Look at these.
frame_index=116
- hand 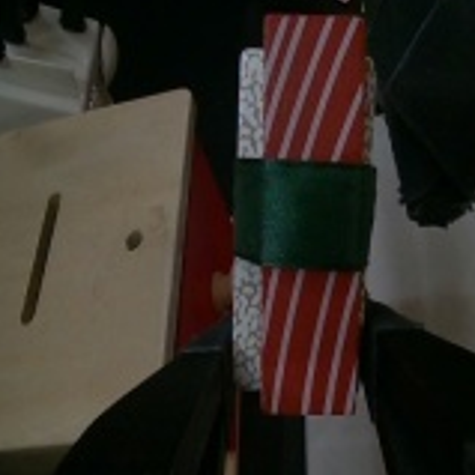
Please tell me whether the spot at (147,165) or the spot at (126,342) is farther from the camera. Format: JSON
{"value": "spot at (147,165)"}
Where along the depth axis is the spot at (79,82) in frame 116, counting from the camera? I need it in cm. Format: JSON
{"value_cm": 29.8}
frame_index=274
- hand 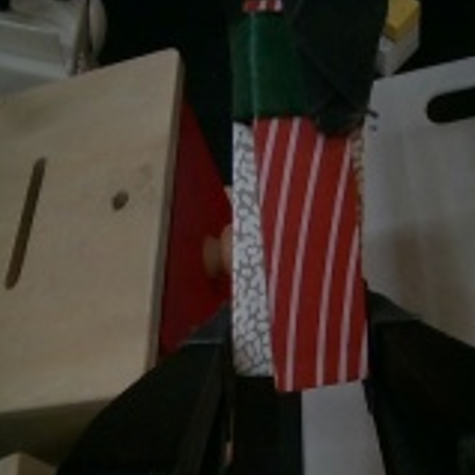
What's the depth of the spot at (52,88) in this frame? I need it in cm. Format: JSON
{"value_cm": 27.4}
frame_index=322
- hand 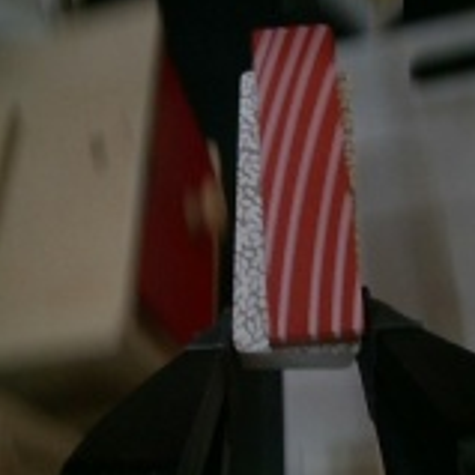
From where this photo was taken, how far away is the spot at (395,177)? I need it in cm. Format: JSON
{"value_cm": 29.3}
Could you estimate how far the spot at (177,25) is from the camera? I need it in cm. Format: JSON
{"value_cm": 40.7}
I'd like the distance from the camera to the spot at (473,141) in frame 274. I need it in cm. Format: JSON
{"value_cm": 30.3}
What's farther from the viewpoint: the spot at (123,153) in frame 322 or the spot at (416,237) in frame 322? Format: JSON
{"value": "spot at (416,237) in frame 322"}
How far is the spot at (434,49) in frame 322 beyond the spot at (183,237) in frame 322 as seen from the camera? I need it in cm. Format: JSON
{"value_cm": 7.3}
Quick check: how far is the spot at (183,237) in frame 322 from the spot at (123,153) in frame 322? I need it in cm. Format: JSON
{"value_cm": 4.7}
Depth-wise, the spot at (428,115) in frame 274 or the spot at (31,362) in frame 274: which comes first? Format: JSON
{"value": "spot at (31,362) in frame 274"}
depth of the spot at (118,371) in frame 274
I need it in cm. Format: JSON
{"value_cm": 19.1}
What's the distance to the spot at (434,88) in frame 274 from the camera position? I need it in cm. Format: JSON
{"value_cm": 32.9}
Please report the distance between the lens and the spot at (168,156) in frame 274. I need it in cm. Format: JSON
{"value_cm": 23.1}
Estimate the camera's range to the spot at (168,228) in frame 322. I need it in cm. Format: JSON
{"value_cm": 23.1}
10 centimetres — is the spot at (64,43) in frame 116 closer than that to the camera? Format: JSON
{"value": false}
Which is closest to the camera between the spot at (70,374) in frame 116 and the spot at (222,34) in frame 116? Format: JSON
{"value": "spot at (70,374) in frame 116"}
